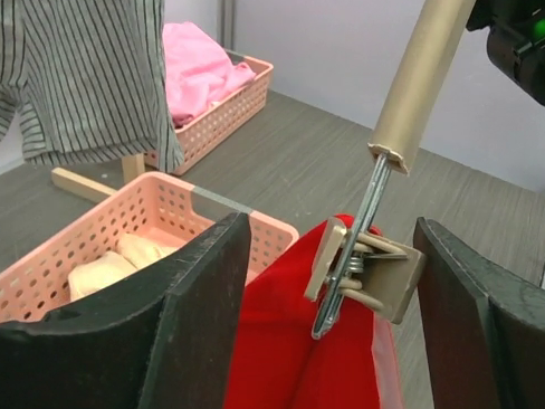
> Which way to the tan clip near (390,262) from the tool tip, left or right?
Right.
